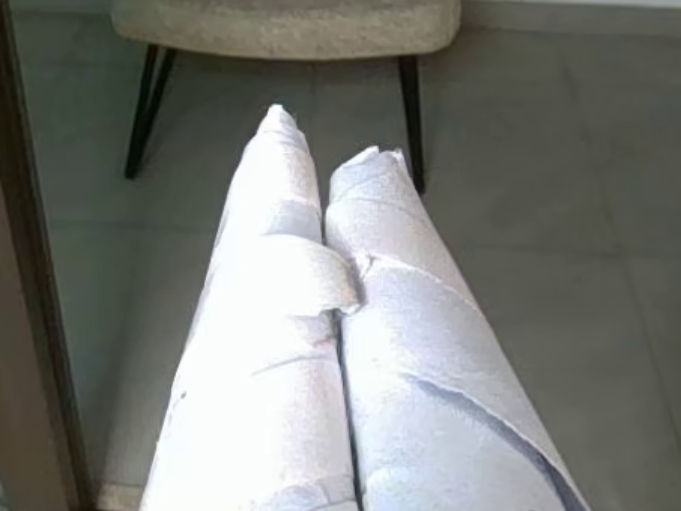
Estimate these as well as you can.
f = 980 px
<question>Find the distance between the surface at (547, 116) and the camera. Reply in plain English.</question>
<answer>The surface at (547, 116) sits about 2.09m away.</answer>
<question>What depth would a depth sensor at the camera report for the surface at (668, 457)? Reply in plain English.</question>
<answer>1.52m.</answer>
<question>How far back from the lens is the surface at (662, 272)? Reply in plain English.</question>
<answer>That's 1.80m.</answer>
